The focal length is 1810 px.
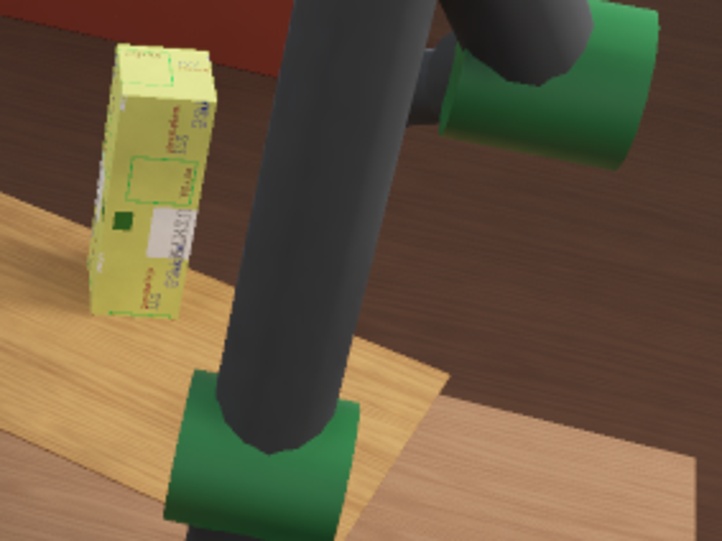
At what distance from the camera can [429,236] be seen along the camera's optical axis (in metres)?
2.81

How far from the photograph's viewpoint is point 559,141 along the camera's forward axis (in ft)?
3.34

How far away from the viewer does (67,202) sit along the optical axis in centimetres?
269.7

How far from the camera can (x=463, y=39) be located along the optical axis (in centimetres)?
99.1

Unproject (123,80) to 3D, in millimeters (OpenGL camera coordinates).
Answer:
(-168, 136, -1287)

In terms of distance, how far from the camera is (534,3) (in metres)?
0.96

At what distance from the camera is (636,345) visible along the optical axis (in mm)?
2685

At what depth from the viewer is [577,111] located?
100.5cm

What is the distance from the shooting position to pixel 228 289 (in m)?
1.45

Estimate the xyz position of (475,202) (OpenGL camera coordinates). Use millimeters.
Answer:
(177, 105, -2914)

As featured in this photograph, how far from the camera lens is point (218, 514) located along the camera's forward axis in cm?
102.4
